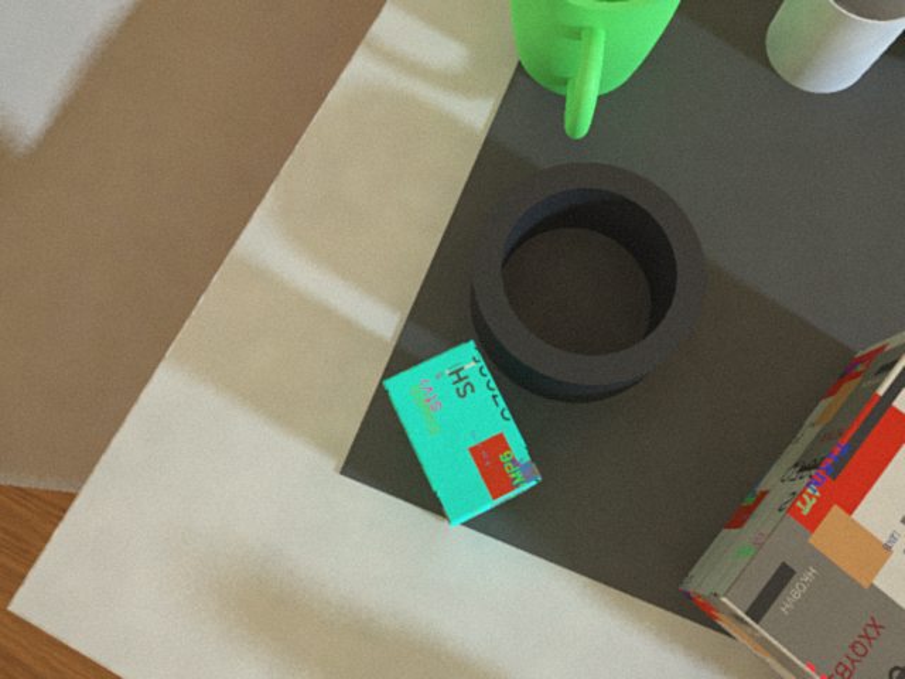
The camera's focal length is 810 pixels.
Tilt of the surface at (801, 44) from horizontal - 89°
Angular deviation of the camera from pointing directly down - 14°
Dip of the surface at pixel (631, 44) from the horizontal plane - 86°
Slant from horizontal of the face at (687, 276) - 0°
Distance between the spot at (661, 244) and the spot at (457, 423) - 14.2 centimeters
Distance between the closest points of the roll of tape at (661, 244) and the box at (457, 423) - 1.7 centimeters
